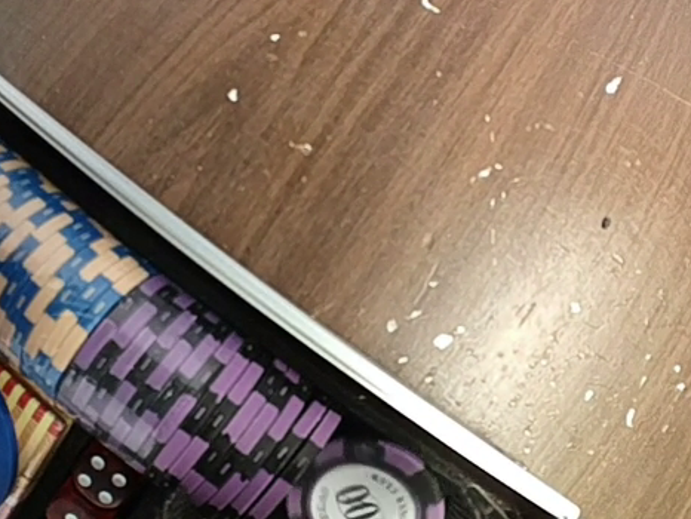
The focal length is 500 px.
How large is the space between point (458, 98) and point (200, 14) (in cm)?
8.1

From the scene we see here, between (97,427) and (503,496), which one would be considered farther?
(503,496)

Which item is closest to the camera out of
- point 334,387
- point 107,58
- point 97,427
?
point 97,427

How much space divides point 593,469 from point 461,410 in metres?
0.056

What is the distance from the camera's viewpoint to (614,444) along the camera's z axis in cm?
14.4

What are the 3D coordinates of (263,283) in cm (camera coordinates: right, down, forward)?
(-2.2, 0.7, 13.2)

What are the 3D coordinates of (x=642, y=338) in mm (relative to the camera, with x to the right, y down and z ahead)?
(100, 26, 146)

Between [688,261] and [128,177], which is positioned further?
[688,261]

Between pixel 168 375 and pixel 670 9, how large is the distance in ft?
0.694

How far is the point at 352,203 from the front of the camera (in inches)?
5.36

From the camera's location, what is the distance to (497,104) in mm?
142

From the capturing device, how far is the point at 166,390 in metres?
0.088

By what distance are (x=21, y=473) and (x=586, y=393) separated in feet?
0.537

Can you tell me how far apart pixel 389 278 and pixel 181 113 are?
7.4 centimetres

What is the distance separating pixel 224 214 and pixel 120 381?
0.059 meters

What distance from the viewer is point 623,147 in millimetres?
146

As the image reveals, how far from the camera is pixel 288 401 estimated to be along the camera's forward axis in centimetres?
9.6

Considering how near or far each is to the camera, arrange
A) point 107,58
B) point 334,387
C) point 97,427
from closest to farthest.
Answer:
point 97,427 → point 334,387 → point 107,58

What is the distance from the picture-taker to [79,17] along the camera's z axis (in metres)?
0.128

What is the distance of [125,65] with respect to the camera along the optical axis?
0.425 ft

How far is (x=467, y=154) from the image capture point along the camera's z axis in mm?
140

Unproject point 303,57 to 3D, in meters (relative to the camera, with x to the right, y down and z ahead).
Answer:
(-0.012, -0.058, 0.135)

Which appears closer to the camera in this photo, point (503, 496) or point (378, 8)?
point (503, 496)
